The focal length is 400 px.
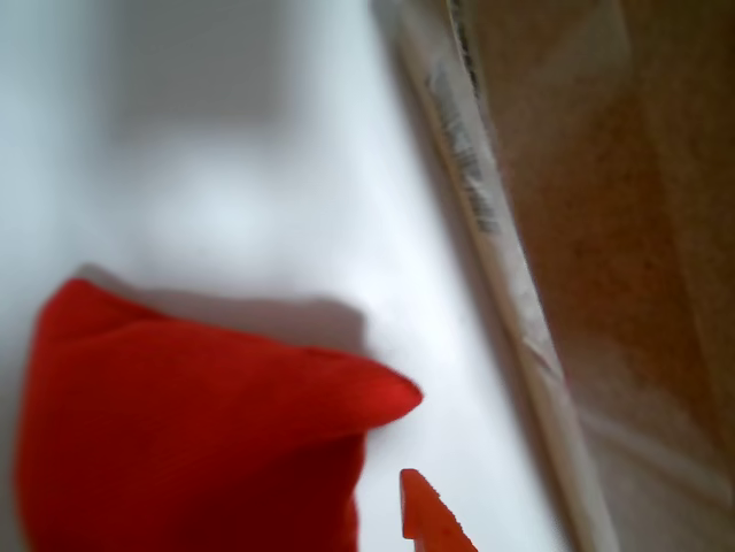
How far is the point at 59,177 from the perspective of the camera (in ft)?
0.28

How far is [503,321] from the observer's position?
0.374 ft

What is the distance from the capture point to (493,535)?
0.432 feet

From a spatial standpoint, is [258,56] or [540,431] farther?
[540,431]

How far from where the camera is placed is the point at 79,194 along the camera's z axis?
8.8 centimetres

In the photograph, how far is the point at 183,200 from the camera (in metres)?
0.09

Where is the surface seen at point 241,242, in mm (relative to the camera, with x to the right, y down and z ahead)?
(-30, -10, 97)

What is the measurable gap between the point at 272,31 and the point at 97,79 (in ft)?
0.13

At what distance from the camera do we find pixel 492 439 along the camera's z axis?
0.12 m

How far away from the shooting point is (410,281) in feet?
0.35

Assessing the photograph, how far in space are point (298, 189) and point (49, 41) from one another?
0.190 feet

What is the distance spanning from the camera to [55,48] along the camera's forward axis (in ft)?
0.27

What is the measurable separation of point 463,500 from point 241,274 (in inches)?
3.85

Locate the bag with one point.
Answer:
(172, 426)

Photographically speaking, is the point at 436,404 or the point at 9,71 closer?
the point at 9,71

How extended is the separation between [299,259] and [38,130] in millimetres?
61

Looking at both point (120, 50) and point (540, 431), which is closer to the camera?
point (120, 50)

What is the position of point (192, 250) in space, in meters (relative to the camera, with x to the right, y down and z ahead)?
(-0.042, -0.008, 0.096)
